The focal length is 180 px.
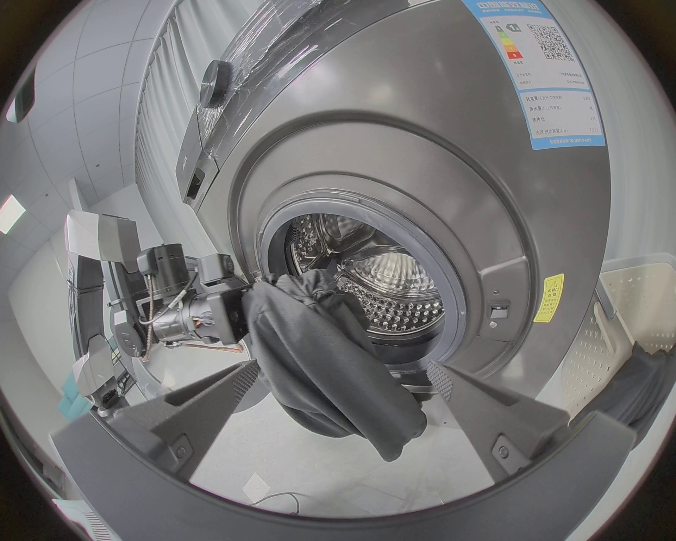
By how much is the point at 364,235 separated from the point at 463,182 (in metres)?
0.416

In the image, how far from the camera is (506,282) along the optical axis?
0.125 metres

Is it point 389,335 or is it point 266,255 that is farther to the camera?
point 389,335

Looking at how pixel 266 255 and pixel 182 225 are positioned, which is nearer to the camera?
pixel 266 255

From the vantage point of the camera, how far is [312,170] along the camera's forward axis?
0.543 feet

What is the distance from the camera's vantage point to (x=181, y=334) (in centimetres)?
16.5

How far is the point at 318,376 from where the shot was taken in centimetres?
15.5

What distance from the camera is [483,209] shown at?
0.108 m

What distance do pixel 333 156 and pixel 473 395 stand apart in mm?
187

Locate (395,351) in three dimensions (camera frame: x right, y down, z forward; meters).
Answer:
(0.109, 0.159, 0.328)

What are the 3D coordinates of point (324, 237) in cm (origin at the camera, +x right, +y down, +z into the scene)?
(-5.0, -10.7, 61.3)

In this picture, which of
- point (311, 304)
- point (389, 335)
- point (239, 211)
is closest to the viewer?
point (311, 304)

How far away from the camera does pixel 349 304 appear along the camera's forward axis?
0.691ft

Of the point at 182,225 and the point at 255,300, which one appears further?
the point at 182,225

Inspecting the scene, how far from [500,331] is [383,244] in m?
0.390

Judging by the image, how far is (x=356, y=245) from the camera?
1.842 ft

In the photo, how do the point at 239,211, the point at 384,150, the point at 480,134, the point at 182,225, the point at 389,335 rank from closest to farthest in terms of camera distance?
1. the point at 480,134
2. the point at 384,150
3. the point at 239,211
4. the point at 389,335
5. the point at 182,225

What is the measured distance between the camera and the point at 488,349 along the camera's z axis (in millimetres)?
169

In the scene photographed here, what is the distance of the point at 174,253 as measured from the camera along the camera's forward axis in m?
0.178

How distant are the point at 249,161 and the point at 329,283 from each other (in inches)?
6.76

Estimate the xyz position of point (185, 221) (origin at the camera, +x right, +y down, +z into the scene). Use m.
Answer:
(-1.725, -0.539, 1.651)

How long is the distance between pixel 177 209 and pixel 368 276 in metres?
2.307

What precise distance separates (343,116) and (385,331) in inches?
15.23
